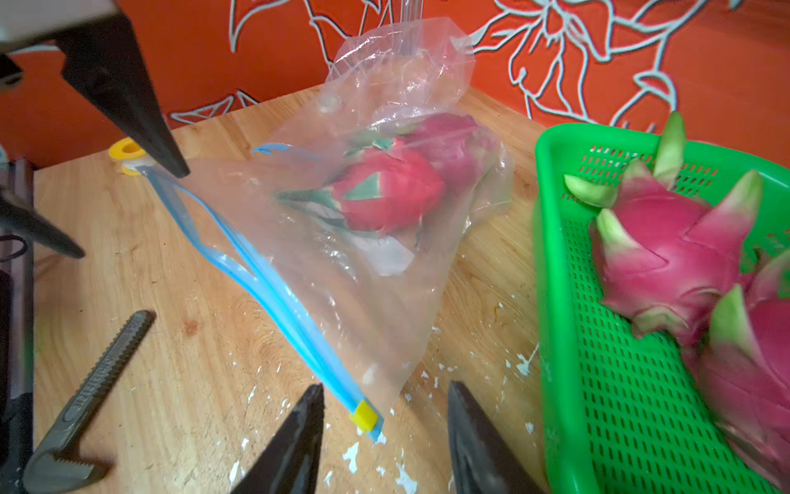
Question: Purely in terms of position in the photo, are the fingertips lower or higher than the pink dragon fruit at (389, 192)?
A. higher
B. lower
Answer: B

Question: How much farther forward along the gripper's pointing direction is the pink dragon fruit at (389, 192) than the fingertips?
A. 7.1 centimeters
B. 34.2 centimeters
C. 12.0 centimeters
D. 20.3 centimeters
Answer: D

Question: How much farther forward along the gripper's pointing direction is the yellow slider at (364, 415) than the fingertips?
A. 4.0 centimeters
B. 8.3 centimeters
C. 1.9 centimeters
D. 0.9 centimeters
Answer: A

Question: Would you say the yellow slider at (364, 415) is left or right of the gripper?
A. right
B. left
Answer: B

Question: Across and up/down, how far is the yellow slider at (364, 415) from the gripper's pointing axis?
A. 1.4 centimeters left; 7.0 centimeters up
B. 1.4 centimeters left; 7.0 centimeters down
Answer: B

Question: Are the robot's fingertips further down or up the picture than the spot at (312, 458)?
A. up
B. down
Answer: A

